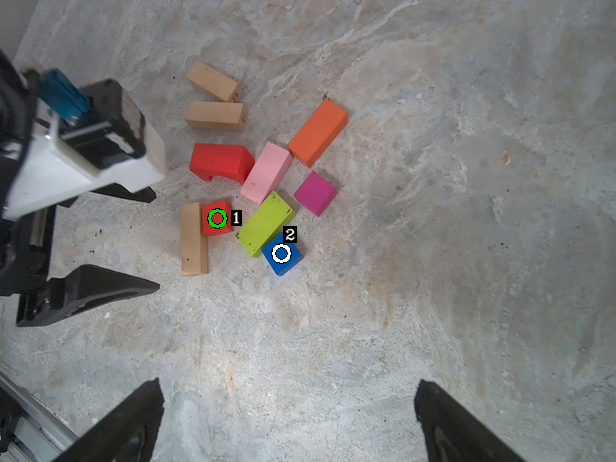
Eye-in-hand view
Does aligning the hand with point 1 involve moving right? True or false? False
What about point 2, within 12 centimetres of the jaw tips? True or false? False
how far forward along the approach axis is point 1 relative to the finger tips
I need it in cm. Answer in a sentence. Along the tool axis, point 1 sits beyond the tool tip by 20.3 centimetres.
